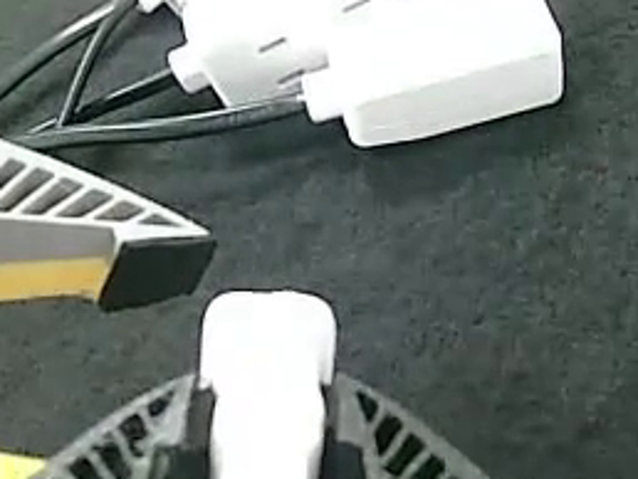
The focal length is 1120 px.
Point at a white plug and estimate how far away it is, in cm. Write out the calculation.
Position in the image: (270, 334)
Edge pixels: (210, 440), (321, 446)
Size in the image = √((321 - 210)² + (446 - 440)²) = 111 px
True size ≈ 1.2 cm
Depth = focal length × true size / size in the image = 1120 × 1.2 / 111 = 12.1 cm
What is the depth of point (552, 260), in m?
0.218
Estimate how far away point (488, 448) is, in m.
0.201
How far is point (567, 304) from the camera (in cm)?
21.1
